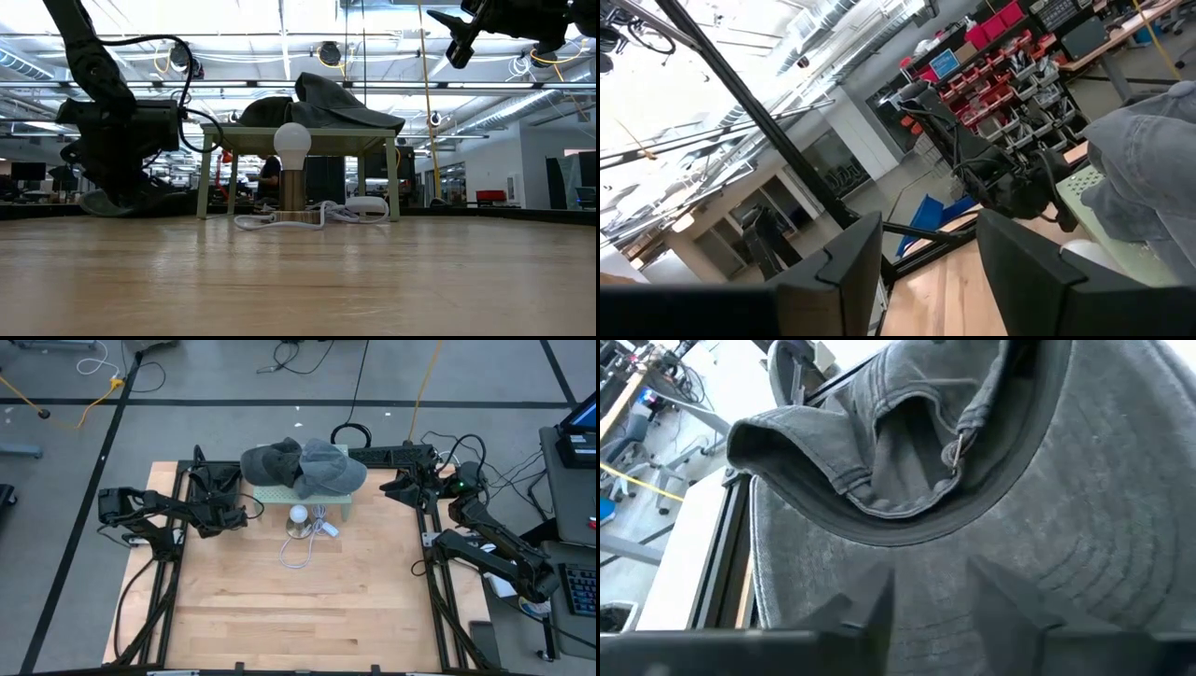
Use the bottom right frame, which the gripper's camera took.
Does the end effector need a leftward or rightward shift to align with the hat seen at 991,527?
right

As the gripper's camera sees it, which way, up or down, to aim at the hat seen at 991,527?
up

